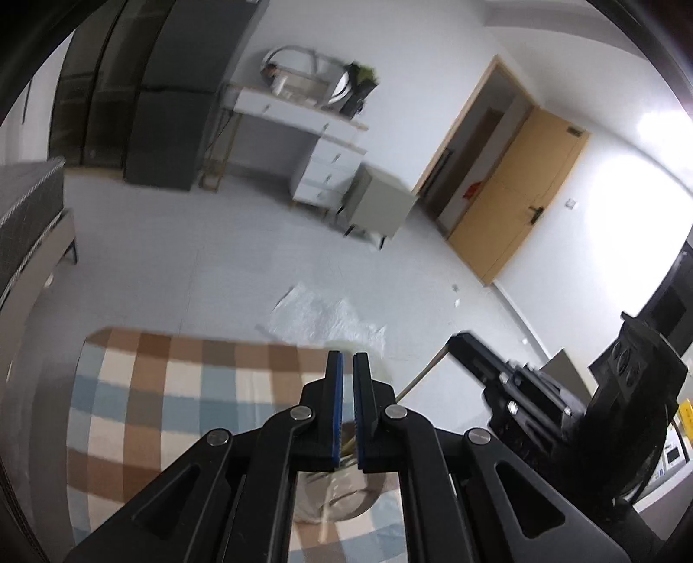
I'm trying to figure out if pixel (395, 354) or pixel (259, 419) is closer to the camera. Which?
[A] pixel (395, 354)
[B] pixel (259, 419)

B

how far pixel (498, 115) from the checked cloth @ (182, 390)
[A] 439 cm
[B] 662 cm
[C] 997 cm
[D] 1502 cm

A

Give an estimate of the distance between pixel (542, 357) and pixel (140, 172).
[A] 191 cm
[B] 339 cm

B

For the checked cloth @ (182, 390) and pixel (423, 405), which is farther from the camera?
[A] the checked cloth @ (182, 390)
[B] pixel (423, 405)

B

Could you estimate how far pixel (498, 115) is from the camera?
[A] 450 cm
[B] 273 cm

B

